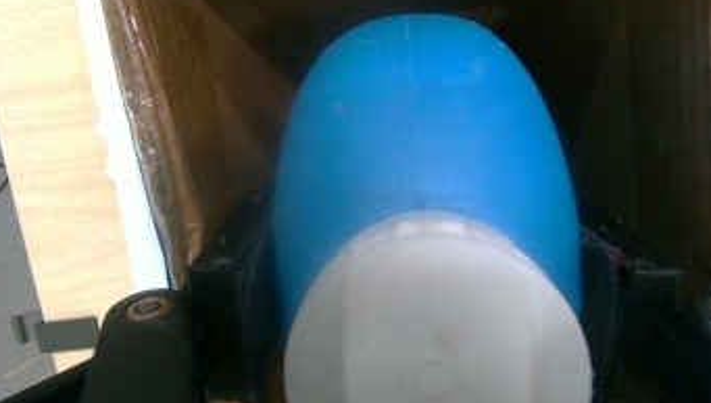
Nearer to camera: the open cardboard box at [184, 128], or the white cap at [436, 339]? The white cap
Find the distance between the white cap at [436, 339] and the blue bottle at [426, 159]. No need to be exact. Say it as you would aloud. Twenty-nine millimetres
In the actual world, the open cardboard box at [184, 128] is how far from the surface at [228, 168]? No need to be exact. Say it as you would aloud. Eleven millimetres
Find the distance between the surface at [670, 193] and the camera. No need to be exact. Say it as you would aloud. Seventy millimetres
